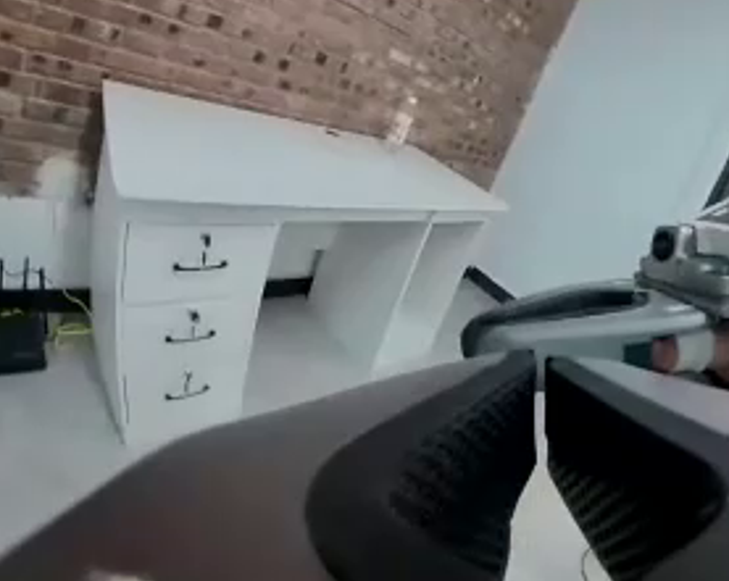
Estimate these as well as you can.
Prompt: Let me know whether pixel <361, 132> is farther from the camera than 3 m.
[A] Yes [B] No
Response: B

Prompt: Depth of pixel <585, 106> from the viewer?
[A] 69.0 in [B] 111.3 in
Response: A

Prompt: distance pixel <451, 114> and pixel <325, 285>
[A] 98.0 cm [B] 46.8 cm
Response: A

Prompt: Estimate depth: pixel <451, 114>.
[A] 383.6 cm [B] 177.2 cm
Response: B

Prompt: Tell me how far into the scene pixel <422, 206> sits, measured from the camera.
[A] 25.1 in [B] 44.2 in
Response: B

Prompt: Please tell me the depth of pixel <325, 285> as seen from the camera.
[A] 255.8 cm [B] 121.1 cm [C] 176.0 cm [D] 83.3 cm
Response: C

